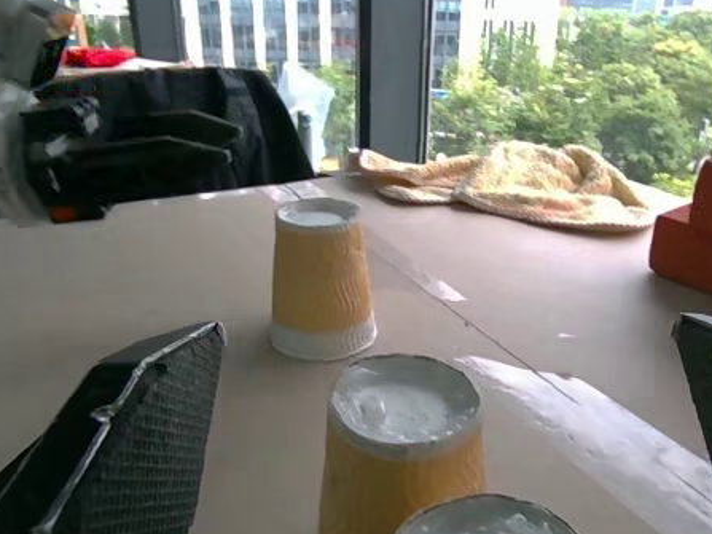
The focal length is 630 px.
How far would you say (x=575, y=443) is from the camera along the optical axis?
0.984ft

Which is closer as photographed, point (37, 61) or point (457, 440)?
point (457, 440)

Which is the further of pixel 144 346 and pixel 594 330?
pixel 594 330

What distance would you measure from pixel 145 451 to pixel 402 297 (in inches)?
14.86

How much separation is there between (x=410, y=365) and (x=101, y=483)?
0.17m

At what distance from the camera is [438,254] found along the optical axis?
52.1cm

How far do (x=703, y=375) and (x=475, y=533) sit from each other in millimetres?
88

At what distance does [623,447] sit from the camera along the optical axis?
0.29 metres

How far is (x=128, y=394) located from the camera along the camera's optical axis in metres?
0.07

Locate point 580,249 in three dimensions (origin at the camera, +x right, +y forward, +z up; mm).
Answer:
(189, 520, 15)

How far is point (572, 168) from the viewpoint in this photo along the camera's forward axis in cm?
68.2

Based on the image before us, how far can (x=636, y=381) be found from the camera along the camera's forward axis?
341mm

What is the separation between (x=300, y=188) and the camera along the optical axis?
0.71 m

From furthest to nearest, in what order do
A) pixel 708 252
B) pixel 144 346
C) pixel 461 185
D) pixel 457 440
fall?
pixel 461 185, pixel 708 252, pixel 457 440, pixel 144 346

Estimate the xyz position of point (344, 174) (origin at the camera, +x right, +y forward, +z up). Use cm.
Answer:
(-1.2, 74.7, 10.9)

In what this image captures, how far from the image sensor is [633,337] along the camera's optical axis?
0.38 m

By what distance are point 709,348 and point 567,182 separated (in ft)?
1.97

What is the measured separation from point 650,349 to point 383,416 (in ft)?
0.76

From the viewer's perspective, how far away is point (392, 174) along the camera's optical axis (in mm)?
709

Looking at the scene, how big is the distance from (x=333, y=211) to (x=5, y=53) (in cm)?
19.0

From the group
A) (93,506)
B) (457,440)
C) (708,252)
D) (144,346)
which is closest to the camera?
(93,506)

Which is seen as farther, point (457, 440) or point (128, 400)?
point (457, 440)

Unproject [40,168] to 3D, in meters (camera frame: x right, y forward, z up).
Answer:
(-0.159, 0.327, 0.050)
